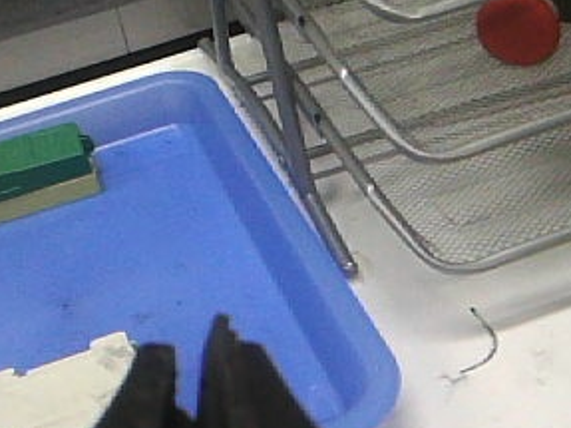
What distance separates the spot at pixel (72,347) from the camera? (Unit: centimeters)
Roughly 48.1 centimetres

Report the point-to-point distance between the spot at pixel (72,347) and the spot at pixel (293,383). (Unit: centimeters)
Roughly 11.6 centimetres

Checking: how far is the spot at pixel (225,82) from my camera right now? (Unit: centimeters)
Roughly 66.3 centimetres

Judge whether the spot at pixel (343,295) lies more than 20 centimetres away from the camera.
Yep

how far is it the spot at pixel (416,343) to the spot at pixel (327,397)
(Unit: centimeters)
Roughly 5.2 centimetres

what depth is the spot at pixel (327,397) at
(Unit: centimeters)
Roughly 43.5 centimetres

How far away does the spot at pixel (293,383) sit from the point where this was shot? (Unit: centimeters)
Roughly 44.3 centimetres

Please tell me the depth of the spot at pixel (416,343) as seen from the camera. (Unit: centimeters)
Roughly 45.8 centimetres

